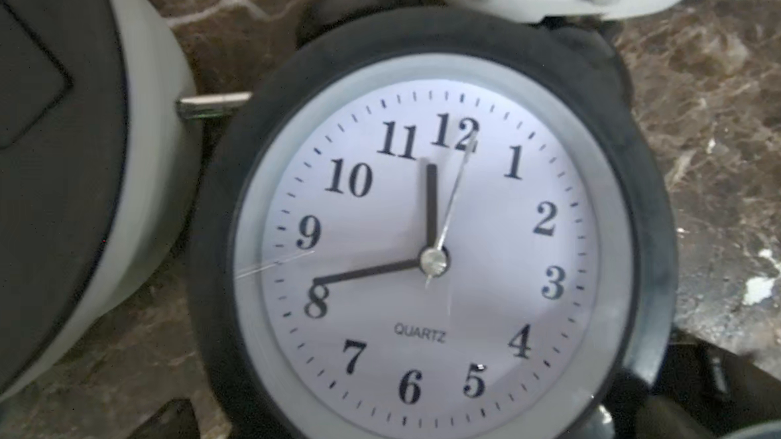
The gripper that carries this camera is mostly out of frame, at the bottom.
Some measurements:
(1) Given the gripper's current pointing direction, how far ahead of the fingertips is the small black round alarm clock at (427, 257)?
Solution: 0.8in
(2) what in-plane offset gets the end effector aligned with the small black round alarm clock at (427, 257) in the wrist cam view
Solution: 0.1in right / 1.0in up
